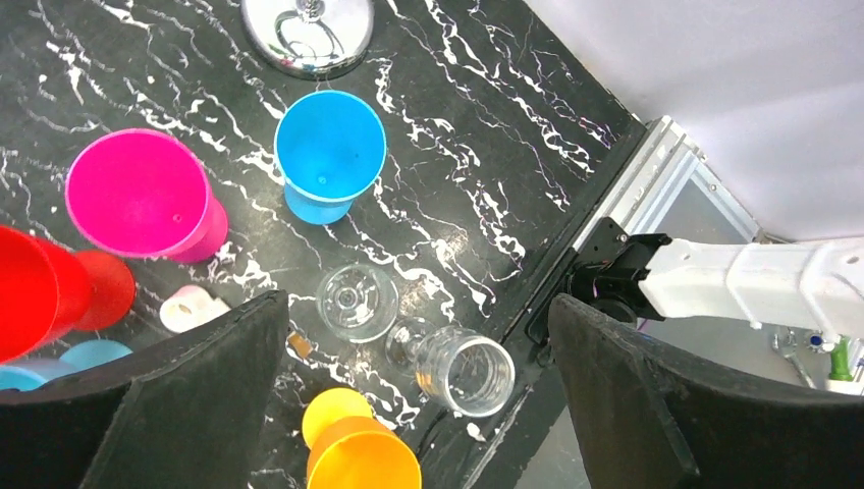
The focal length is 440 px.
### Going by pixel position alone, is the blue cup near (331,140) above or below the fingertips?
In the image, the blue cup near (331,140) is above the fingertips.

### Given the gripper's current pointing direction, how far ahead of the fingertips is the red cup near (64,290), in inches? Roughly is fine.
About 3in, forward only.

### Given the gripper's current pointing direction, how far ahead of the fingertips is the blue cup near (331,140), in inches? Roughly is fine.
About 9in, forward only.

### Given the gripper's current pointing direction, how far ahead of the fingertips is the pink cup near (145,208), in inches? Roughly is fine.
About 7in, forward only.

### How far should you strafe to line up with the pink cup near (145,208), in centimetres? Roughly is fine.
Estimate: 22cm left.

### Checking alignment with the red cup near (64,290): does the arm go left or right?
That's left.

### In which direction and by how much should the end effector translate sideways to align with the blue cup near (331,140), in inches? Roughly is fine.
Around 3in left.

